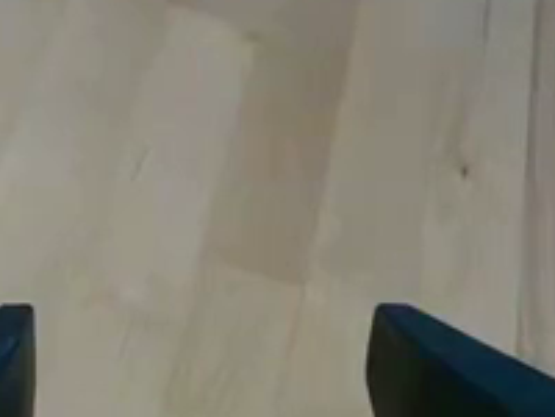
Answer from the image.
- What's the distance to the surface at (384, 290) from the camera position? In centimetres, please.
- 40.5 centimetres.
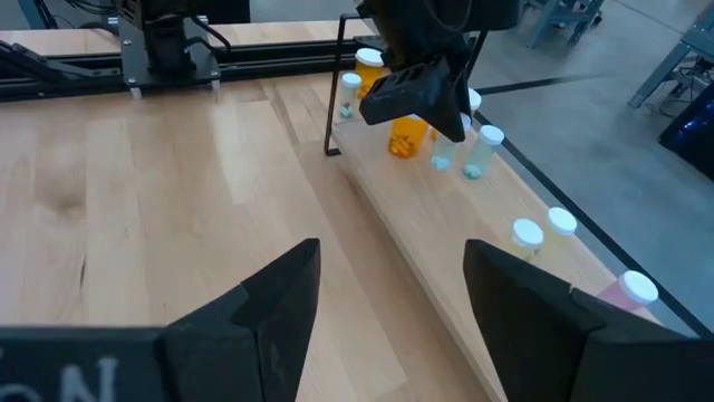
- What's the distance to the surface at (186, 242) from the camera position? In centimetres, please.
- 36.6 centimetres.
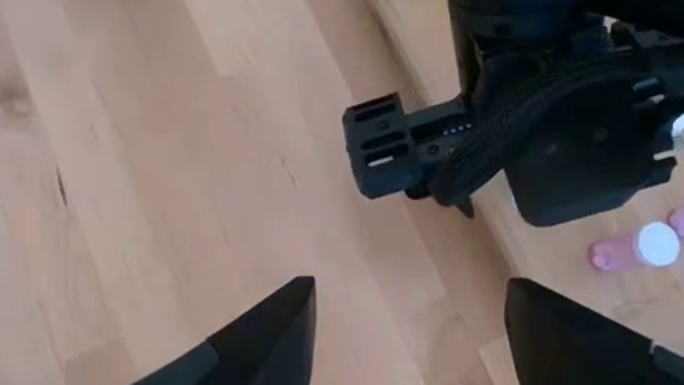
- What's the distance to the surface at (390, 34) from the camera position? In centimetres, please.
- 39.8 centimetres.
